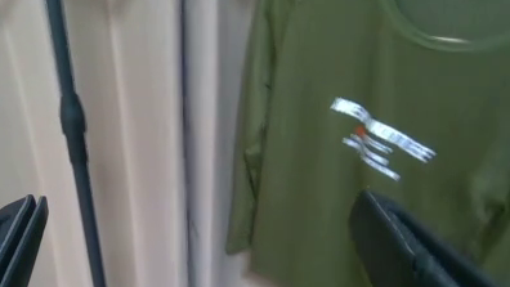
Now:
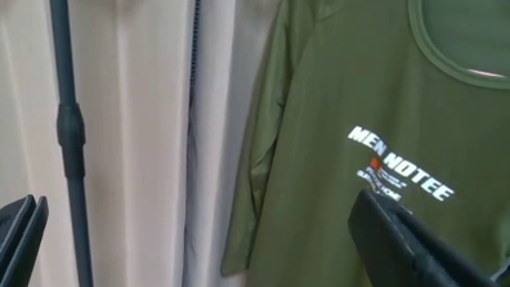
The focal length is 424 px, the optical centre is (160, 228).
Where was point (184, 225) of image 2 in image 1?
[187, 207]
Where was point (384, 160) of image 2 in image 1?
[369, 127]
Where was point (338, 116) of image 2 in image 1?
[321, 92]
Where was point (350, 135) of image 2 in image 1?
[334, 106]
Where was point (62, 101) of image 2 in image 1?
[63, 92]
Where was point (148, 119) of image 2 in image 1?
[145, 107]
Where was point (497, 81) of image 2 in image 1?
[463, 46]
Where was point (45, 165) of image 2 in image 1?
[52, 158]
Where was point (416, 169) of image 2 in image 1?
[399, 134]
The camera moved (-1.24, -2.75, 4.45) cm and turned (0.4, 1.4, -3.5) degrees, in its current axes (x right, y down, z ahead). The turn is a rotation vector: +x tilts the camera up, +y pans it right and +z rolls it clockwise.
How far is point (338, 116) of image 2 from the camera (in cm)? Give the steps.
In image 1: (321, 92)
Lens distortion: small
Corrected for the turn = (321, 92) rotated by (-0.4, -1.4, 3.5) degrees = (317, 106)
Shift in x = 317 − 338 = -21 px
Pixels from centre = 317 − 160 = 157 px
Depth = (focal length × move right − pixels from centre × move ahead) ÷ shift = (424 × (-1.24) − 157 × 4.45) ÷ (-21) = (-525.76 − 698.65) ÷ (-21) = -1224.41 ÷ (-21) = 58.3 cm
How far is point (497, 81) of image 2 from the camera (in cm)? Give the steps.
In image 1: (463, 46)
Lens distortion: too large to triangulate
Depth by eye ≈ 43.4 cm
